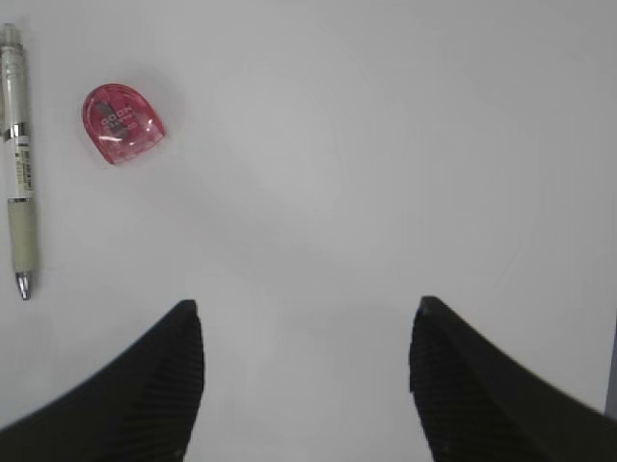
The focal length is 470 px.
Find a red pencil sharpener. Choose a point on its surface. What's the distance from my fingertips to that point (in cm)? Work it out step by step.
Where the fingertips would meet: at (305, 311), depth ~ 12.1 cm
Red pencil sharpener: at (121, 125), depth ~ 26.5 cm
Forward = object depth - fingertip depth = 26.5 - 12.1 = 14.4 cm
Right of the fingertips ~ -10.4 cm
Down from the fingertips ~ -7.4 cm
Distance = sqrt(forward**2 + right**2 + down**2) = sqrt(14.4**2 + (-10.4)**2 + (-7.4)**2) = 19.2 cm
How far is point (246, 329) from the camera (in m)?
0.300
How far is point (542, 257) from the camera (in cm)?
36.2
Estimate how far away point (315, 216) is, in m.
0.311
